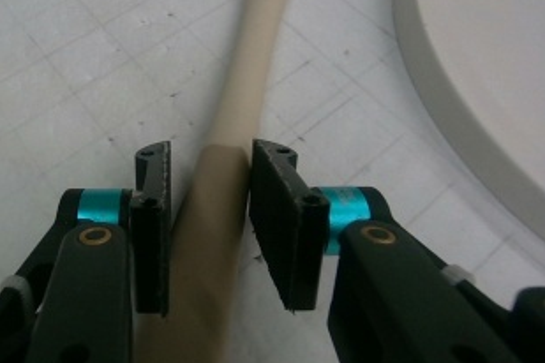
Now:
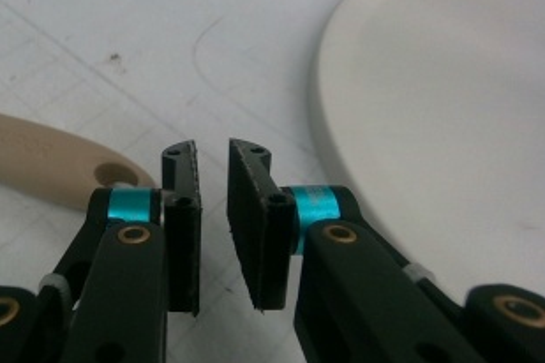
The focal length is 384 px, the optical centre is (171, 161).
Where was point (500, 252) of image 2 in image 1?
out of view
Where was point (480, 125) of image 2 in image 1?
out of view
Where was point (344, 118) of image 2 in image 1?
[434, 2]
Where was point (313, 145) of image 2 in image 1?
[394, 29]
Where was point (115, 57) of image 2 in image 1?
out of view
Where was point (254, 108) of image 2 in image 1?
out of view
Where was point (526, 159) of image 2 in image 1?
out of view
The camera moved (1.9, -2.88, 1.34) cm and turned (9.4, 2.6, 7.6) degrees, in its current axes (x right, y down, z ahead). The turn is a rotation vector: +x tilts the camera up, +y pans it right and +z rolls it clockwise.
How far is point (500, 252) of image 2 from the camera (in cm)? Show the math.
Same point in image 1: out of view, so can't triangulate
Depth by eye ~ 10.0 cm
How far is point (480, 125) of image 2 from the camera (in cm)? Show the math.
Same point in image 1: out of view, so can't triangulate
Depth by eye ~ 12.3 cm
